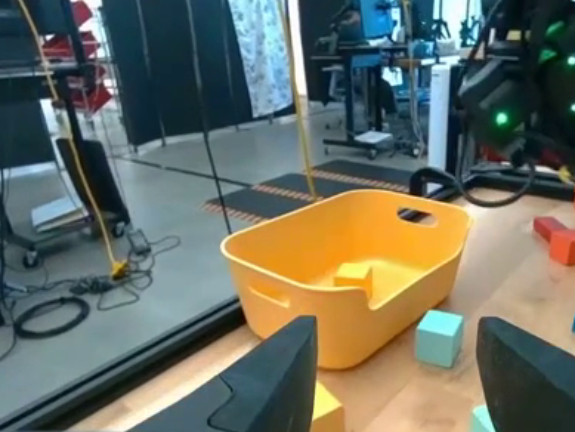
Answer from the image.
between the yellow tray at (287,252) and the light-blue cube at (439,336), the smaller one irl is the light-blue cube.
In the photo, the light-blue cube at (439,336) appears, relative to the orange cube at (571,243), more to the left.
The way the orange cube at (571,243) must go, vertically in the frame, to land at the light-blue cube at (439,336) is down.
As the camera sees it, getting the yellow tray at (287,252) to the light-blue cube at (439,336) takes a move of 126 millimetres right, 64 millimetres down and 95 millimetres back.
